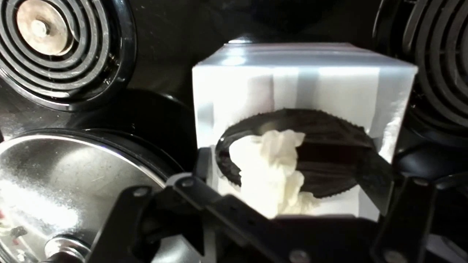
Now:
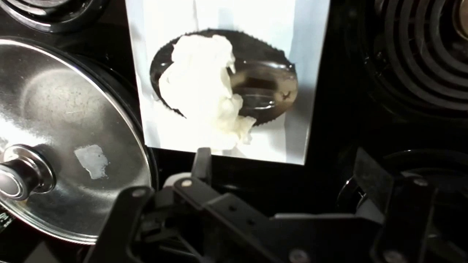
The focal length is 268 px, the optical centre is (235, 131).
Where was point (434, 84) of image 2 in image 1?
out of view
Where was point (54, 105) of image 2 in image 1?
[83, 181]
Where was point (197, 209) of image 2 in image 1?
on the gripper
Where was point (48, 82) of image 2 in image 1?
[76, 160]
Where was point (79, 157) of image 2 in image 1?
hidden
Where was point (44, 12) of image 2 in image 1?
[67, 94]
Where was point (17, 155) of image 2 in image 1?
[57, 248]
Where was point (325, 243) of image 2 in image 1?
on the gripper
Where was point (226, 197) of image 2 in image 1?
on the gripper
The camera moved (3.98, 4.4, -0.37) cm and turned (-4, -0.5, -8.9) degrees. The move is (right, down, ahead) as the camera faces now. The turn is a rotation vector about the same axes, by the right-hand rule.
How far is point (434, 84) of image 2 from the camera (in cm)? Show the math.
Match in image 1: out of view, so can't triangulate
Estimated depth ≈ 26.3 cm
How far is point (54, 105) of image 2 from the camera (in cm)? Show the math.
Match in image 1: (83, 181)
Lens distortion: small
With the camera's turn undone = (83, 181) rotated by (4, 0.5, 8.9) degrees = (83, 138)
Parallax in y = 138 - 105 = 33 px
Pixels from centre = 138 - 131 = 7 px
Depth = (focal length × move down - pixels from centre × move ahead) / parallax = (268 × 4.4 - 7 × (-0.37)) / 33 = (1179.2 - (-2.59)) / 33 = 1181.79 / 33 = 35.8 cm
